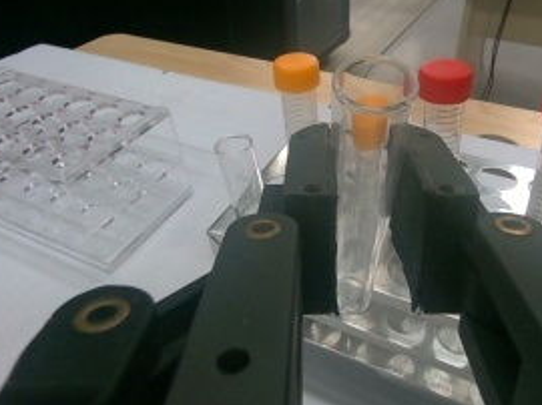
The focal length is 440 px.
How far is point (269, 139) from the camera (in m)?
0.38
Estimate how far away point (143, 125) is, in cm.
26.2
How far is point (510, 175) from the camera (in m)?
0.22
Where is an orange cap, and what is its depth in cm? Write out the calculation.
Pixel: (298, 65)
Edge pixels: (274, 72), (318, 72)
Size in the image = 318 - 274 = 44 px
Real size ≈ 2.0 cm
Depth = focal length * real size / size in the image = 440 * 2.0 / 44 = 20.0 cm
